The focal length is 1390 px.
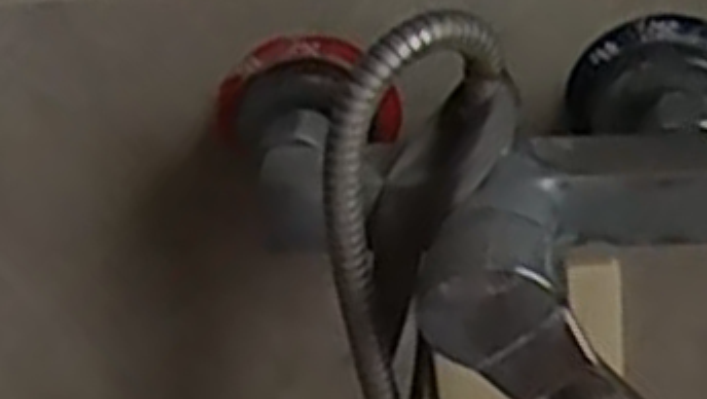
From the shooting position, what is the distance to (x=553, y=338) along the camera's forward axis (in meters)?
0.477

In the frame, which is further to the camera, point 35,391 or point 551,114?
point 35,391

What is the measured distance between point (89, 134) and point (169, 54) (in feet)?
0.182

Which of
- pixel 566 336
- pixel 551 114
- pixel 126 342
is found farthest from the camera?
pixel 126 342

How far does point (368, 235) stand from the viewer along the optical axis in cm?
51.4

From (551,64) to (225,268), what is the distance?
0.574 feet

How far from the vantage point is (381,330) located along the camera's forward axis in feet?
1.768

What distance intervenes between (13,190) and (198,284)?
94 millimetres

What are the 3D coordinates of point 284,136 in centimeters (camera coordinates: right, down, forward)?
(-2.7, -2.5, 54.8)

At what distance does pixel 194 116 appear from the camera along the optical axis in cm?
59.3

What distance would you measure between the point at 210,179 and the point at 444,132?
13.8cm

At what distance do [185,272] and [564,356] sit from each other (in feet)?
0.699

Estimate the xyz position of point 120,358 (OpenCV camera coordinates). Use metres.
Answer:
(-0.111, 0.076, 0.661)

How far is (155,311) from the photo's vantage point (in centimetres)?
64.4

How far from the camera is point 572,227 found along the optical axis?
1.680 ft

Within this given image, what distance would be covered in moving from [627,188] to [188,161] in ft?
0.654

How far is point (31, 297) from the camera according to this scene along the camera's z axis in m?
0.652

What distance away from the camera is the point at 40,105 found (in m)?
0.597

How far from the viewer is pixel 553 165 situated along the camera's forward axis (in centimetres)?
51.2

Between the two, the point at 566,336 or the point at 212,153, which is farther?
the point at 212,153

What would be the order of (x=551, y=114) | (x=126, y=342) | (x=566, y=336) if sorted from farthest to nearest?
1. (x=126, y=342)
2. (x=551, y=114)
3. (x=566, y=336)

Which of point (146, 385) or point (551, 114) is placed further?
point (146, 385)

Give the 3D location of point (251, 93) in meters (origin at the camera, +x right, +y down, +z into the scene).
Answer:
(-0.043, -0.044, 0.579)
